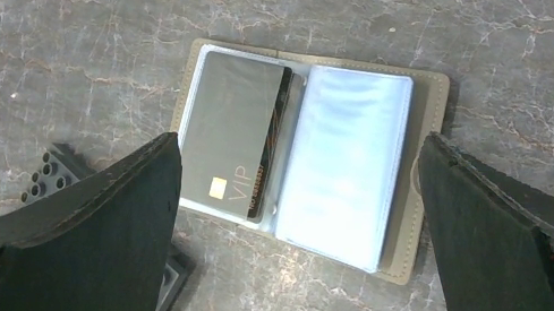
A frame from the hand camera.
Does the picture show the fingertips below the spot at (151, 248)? No.
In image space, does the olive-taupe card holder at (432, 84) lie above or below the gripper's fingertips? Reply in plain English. In the 2D image, the olive-taupe card holder at (432, 84) is above the gripper's fingertips.
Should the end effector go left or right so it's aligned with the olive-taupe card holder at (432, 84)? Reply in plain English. The olive-taupe card holder at (432, 84) is positioned to the gripper's right.
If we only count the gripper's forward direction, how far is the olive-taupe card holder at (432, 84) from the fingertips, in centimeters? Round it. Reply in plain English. Along the gripper's pointing direction, the olive-taupe card holder at (432, 84) lies ahead of the fingertips by 8 centimeters.
